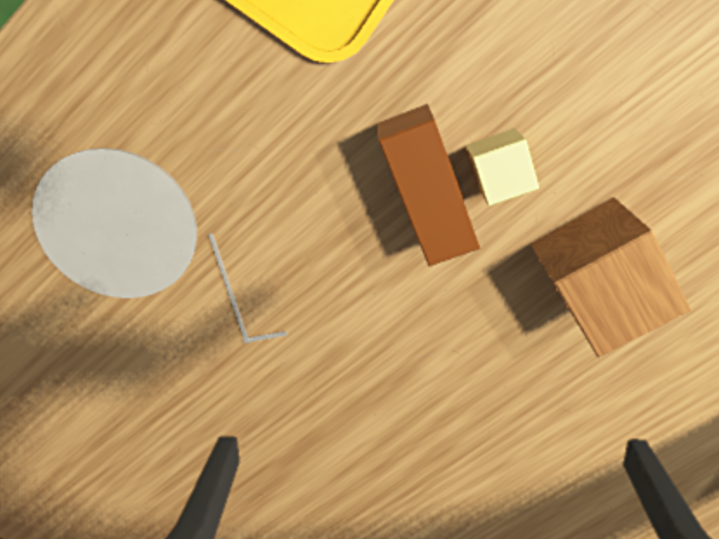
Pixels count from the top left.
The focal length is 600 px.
**Question:** Quick one: the cube seen at column 503, row 167 nearer the lens than the hex key seen at column 233, row 298?
**Answer:** yes

**Question:** which is nearer, the block seen at column 427, row 184 or the coaster seen at column 115, row 222
**Answer:** the block

**Question:** How far into the scene is the point at column 421, row 163, counting from the camera? A rough figure will do. Write numbers in words.
**Answer:** thirty-three centimetres

**Question:** Looking at this photo, what's the depth of the point at column 257, row 130? A rough figure will do. Write numbers in words.
**Answer:** thirty-eight centimetres

**Question:** 20 centimetres — is the point at column 382, row 71 closer than that to the camera?
**Answer:** no

**Question:** how far away is the hex key seen at column 233, row 298 from the cube seen at column 503, row 167
A rough figure will do. Write numbers in words.
**Answer:** twenty centimetres

**Question:** From this vantage point, how far off is the point at column 264, row 186? A rough figure will do. Write numbers in words.
**Answer:** thirty-nine centimetres

